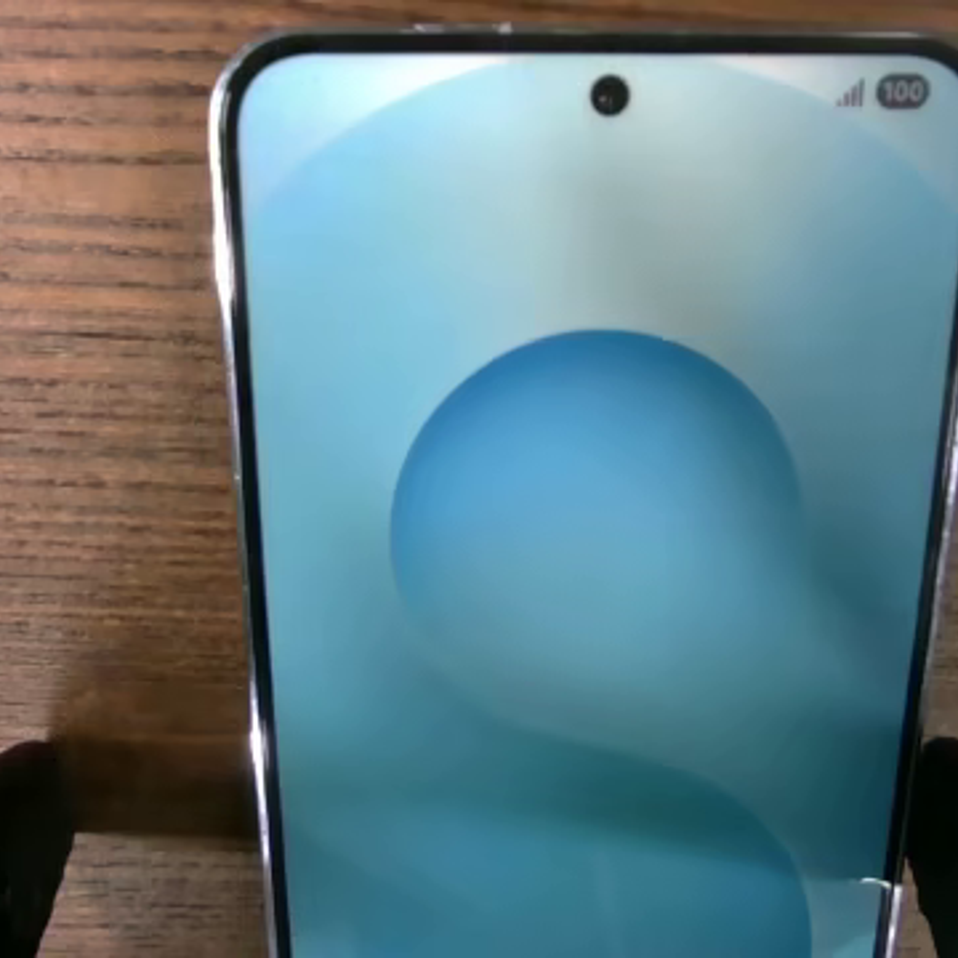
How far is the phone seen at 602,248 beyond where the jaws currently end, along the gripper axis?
1.3 centimetres
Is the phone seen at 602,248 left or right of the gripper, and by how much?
right 1.1 centimetres
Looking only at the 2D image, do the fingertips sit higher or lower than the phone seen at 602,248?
lower
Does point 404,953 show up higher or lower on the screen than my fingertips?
lower
